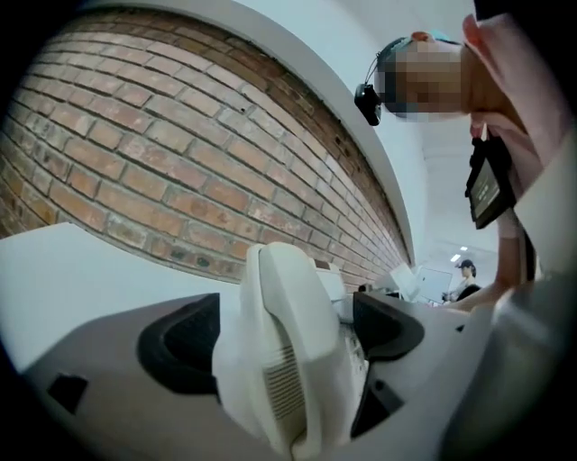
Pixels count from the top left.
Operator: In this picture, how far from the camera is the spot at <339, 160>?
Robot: Maybe 499 millimeters.
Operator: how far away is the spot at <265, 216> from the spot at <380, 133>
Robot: About 550 millimeters, straight-line.
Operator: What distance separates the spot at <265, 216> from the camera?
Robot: Around 363 millimeters.
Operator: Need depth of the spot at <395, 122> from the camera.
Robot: It's roughly 519 millimeters from the lens.
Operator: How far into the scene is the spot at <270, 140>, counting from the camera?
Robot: Estimated at 336 millimeters.
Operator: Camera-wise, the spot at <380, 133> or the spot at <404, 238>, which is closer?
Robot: The spot at <380, 133> is the nearer one.
